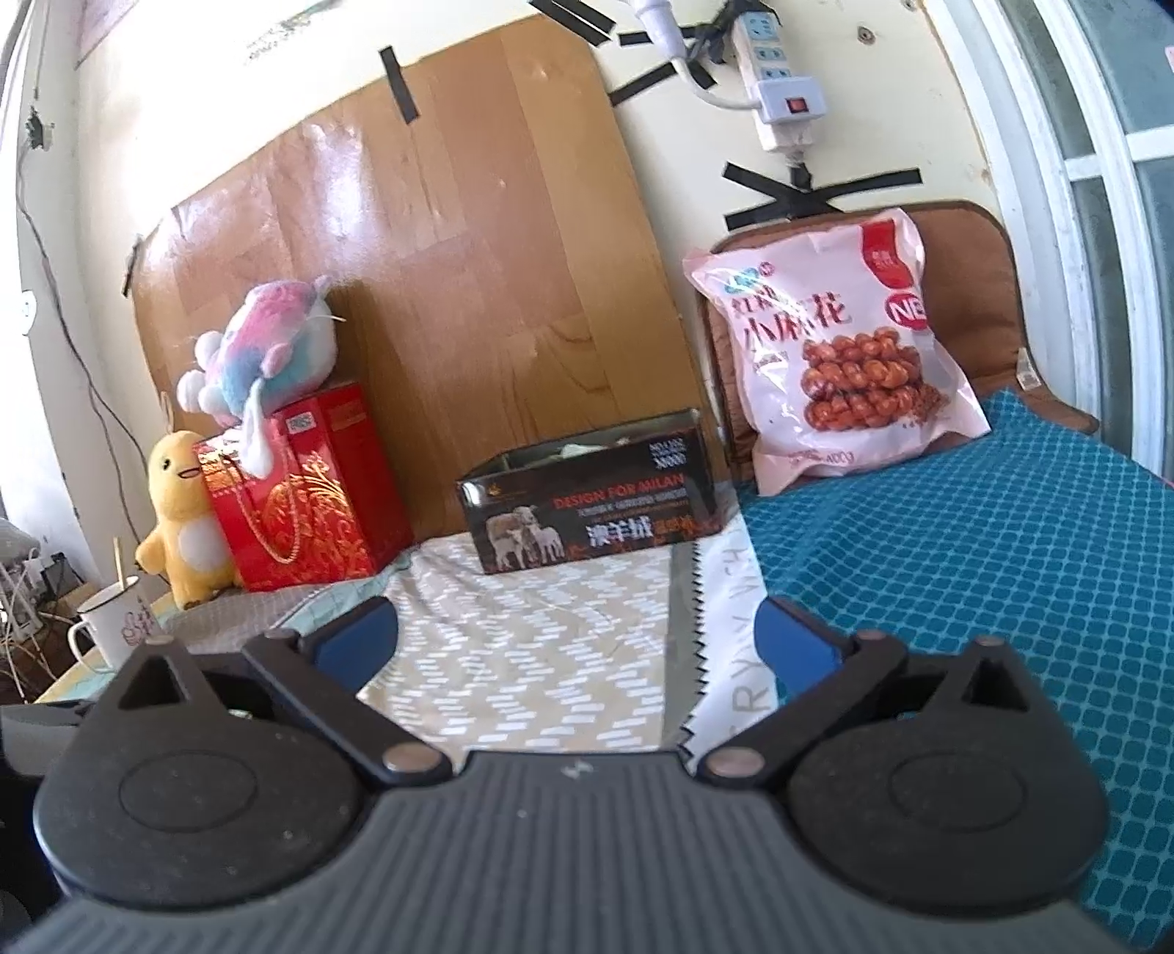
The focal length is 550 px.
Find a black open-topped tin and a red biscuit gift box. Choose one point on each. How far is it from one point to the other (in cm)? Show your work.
Black open-topped tin: pixel (588, 500), depth ≈ 41.4 cm
Red biscuit gift box: pixel (309, 492), depth ≈ 51.8 cm
Offset across the image ≈ 28.4 cm
Depth offset = 51.8 − 41.4 = 10.4 cm
Total distance = √(offset across the image² + depth offset²) = √(28.4² + 10.4²) = 30.2 cm
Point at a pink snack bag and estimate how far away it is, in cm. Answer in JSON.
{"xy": [844, 353], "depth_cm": 38.5}
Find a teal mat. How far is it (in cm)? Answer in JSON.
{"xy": [991, 558], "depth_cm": 23.1}
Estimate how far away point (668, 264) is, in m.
0.502
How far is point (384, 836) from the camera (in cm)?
4.2
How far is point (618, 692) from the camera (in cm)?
25.0
